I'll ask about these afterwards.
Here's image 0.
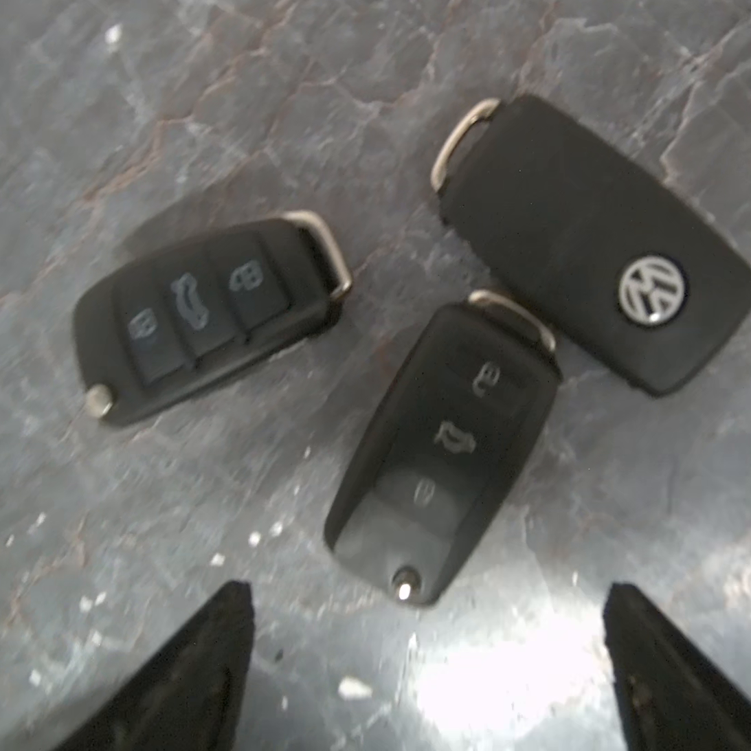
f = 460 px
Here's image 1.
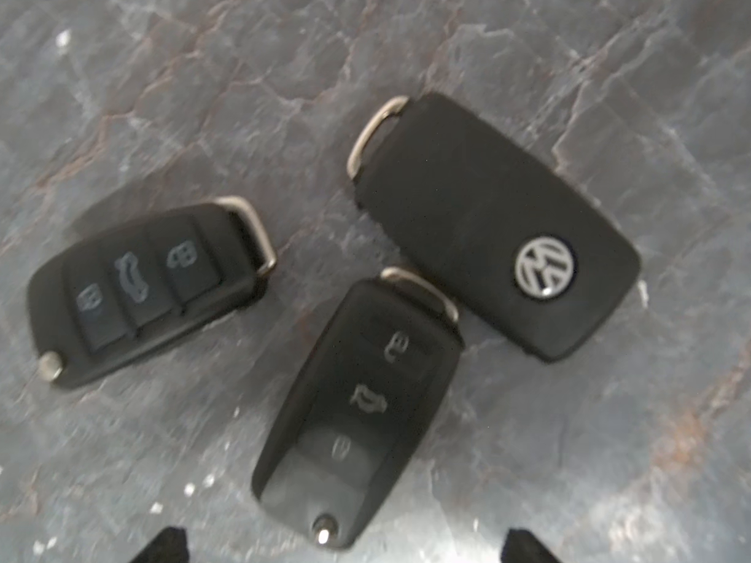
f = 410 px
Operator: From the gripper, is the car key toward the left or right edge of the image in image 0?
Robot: left
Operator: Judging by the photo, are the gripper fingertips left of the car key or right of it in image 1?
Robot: right
